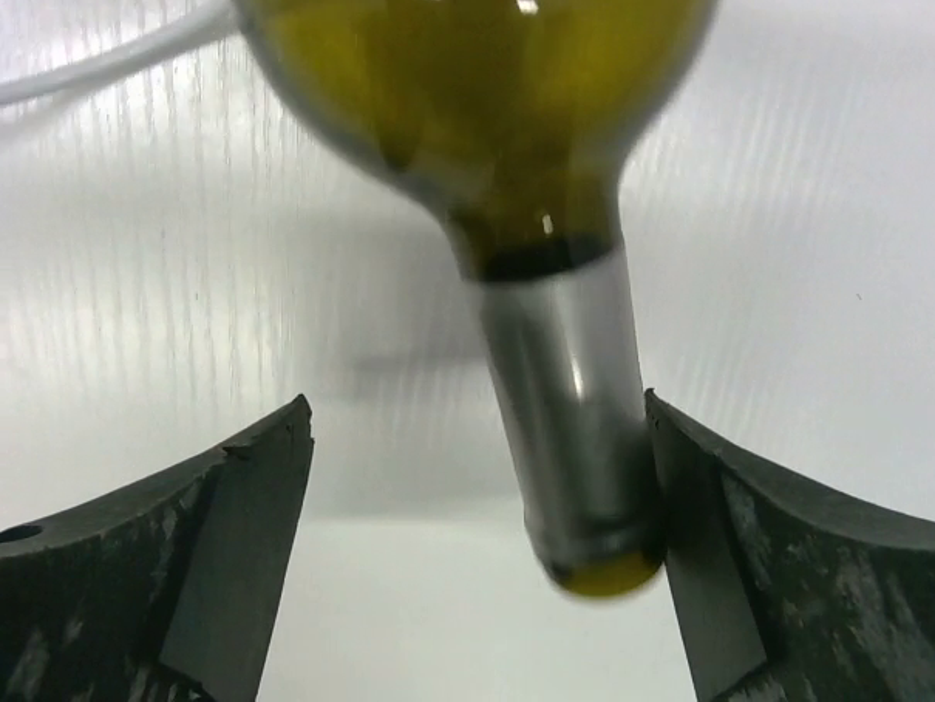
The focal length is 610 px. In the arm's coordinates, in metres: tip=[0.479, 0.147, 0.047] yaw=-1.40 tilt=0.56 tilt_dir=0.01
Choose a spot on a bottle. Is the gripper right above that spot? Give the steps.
Bottle: at (492, 87)
Going straight down, the gripper lands at: (468, 376)
Offset right in the picture ≈ 0.005 m
Offset up in the picture ≈ 0.074 m
Picture right, in the arm's axes = (cos(yaw), sin(yaw)) = (cos(-1.40), sin(-1.40)) = (0.170, -0.985)
Picture up, in the arm's axes = (-sin(yaw), cos(yaw)) = (0.985, 0.170)
Move = offset right · picture right + offset up · picture up = 0.005 · (0.170, -0.985) + 0.074 · (0.985, 0.170) = (0.074, 0.008) m
Goal = tip + move = (0.479, 0.147) + (0.074, 0.008) = (0.553, 0.155) m
Distance to move = √(0.074² + 0.008²) = 0.074 m
Lined up (within 0.02 m)? 0.074 ≥ 0.02, so no
